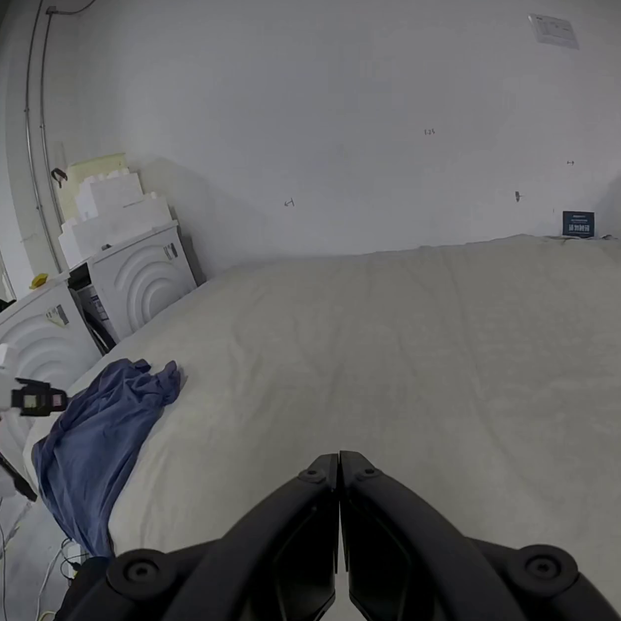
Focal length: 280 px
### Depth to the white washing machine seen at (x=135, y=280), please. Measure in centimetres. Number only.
97.8

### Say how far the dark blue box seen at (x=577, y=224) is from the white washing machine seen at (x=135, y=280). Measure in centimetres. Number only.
192.9

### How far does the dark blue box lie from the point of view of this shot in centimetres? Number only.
89.9

